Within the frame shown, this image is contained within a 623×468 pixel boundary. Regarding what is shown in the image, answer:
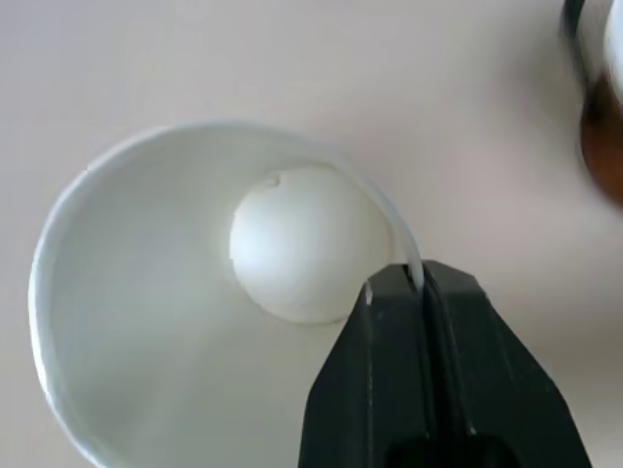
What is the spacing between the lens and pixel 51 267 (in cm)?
9.6

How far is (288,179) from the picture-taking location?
149 mm

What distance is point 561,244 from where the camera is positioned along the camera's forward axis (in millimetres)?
270

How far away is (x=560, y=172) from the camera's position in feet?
0.89

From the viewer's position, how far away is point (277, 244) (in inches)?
6.11

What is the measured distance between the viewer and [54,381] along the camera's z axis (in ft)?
0.31

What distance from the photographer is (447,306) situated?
7.3 centimetres

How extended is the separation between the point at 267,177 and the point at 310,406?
94mm

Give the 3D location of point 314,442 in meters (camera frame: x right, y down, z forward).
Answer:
(0.000, 0.023, 0.060)

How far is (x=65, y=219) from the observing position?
0.310 feet

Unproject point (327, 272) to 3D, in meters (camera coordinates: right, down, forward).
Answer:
(0.005, 0.011, 0.153)

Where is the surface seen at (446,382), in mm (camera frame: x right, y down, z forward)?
(16, 18, 63)

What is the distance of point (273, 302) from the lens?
0.16 metres
